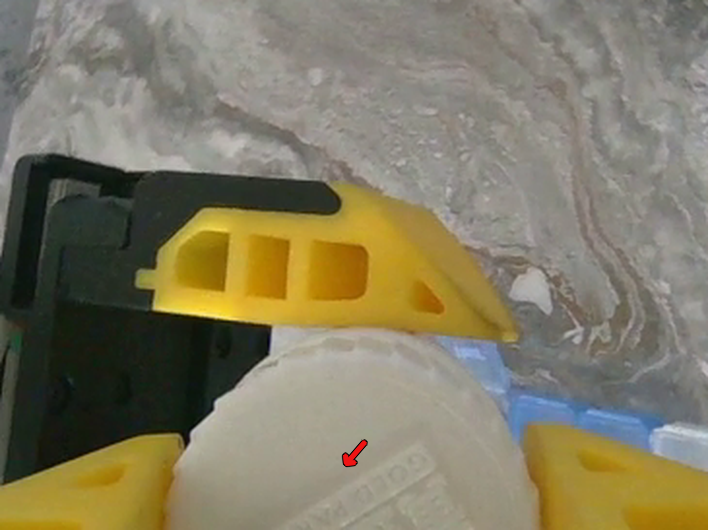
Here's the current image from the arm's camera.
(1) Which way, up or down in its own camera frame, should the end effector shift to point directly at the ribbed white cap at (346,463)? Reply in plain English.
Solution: Looks like up.
